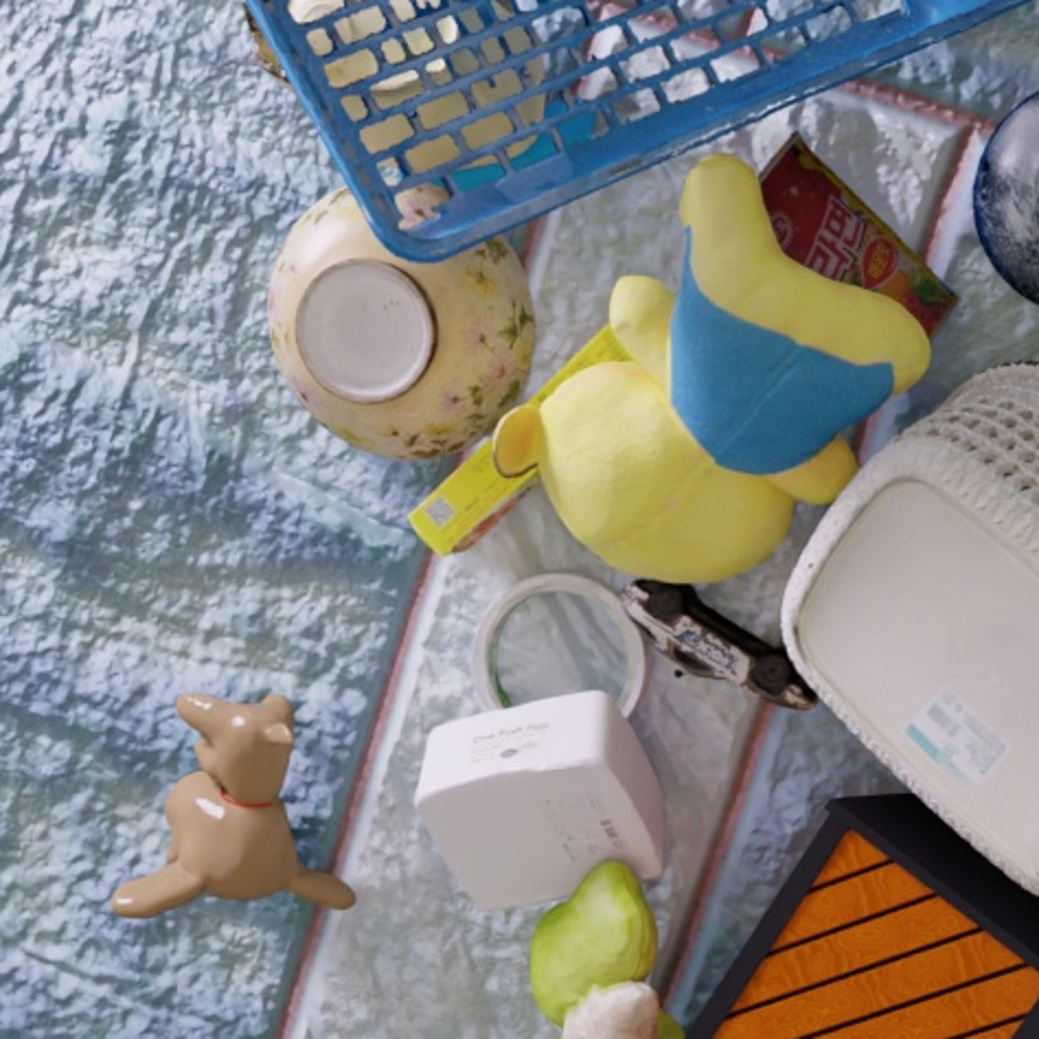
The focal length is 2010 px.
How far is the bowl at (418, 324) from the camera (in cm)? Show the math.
Opposite edges: (350, 193), (350, 445)
Actual span ≈ 12.7 cm
Span in the image = 445 − 193 = 252 px
Depth = focal length × actual span ÷ span in the image = 2010 × 12.7 ÷ 252 = 101.3 cm
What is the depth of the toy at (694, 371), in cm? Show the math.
Opposite edges: (816, 271), (597, 558)
Actual span ≈ 16.7 cm
Span in the image = √((816 − 597)² + (558 − 271)²) = 361 px
Depth = focal length × actual span ÷ span in the image = 2010 × 16.7 ÷ 361 = 93.0 cm
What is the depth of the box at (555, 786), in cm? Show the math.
Opposite edges: (423, 827), (656, 777)
Actual span ≈ 12.3 cm
Span in the image = √((656 − 423)² + (827 − 777)²) = 238 px
Depth = focal length × actual span ÷ span in the image = 2010 × 12.3 ÷ 238 = 103.9 cm
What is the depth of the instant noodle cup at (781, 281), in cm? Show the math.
Opposite edges: (682, 189), (914, 384)
Actual span ≈ 14.6 cm
Span in the image = √((914 − 682)² + (384 − 189)²) = 303 px
Depth = focal length × actual span ÷ span in the image = 2010 × 14.6 ÷ 303 = 96.9 cm
